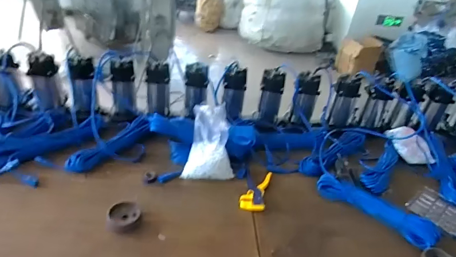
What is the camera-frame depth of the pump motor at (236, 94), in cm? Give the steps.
Opposite edges: (236, 68), (233, 120)
Real size parallel to the image plane ≈ 20.0 cm
Size in the image = √((236 - 233)² + (120 - 68)²) = 52 px
Focal length ≈ 330 px
Depth = focal length · real size / size in the image = 330 · 20.0 / 52 = 126.9 cm
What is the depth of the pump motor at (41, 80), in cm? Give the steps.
Opposite edges: (40, 50), (45, 109)
Real size parallel to the image plane ≈ 21.9 cm
Size in the image = √((45 - 40)² + (109 - 50)²) = 59 px
Depth = focal length · real size / size in the image = 330 · 21.9 / 59 = 122.5 cm
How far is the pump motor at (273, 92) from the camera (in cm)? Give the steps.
Opposite edges: (275, 67), (266, 124)
Real size parallel to the image plane ≈ 22.3 cm
Size in the image = √((275 - 266)² + (124 - 67)²) = 58 px
Depth = focal length · real size / size in the image = 330 · 22.3 / 58 = 126.9 cm
